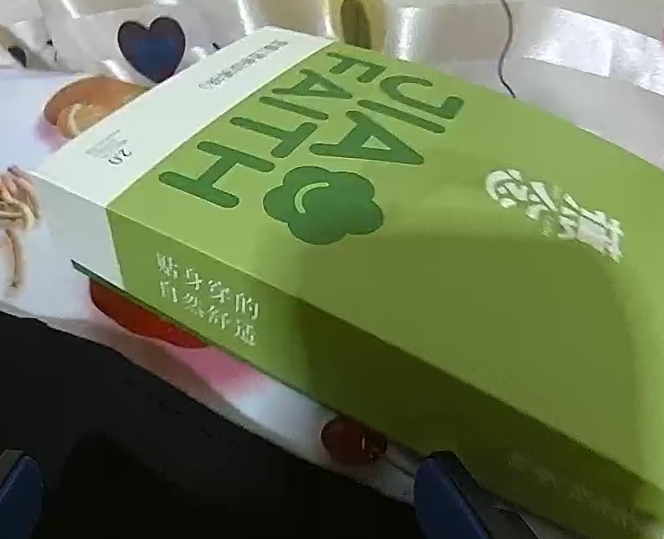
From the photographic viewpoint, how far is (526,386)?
109 mm

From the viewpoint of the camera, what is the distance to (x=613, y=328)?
0.123 meters

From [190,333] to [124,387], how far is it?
27 millimetres

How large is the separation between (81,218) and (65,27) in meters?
0.208

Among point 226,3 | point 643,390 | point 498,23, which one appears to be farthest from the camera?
point 226,3

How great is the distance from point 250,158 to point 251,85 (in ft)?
0.160

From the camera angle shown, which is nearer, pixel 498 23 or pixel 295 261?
pixel 295 261

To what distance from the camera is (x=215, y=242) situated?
0.419ft

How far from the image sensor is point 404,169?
15.4 cm

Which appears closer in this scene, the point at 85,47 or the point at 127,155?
the point at 127,155

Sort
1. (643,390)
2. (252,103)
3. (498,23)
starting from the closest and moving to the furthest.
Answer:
1. (643,390)
2. (252,103)
3. (498,23)

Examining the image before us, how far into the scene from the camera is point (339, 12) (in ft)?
0.850

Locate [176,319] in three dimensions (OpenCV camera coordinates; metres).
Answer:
(-0.047, 0.015, 0.151)

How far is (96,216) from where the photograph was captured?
0.138 metres

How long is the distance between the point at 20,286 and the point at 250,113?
104 mm

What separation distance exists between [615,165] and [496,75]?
0.092 m

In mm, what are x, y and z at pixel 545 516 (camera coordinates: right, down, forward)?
(61, 63, 122)

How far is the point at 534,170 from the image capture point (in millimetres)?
164

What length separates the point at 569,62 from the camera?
0.738ft

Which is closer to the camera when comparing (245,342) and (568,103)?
(245,342)

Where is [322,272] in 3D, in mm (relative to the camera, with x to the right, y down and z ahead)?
(-2, 1, 124)

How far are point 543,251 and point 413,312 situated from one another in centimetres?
4.7

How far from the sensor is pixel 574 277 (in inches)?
5.20
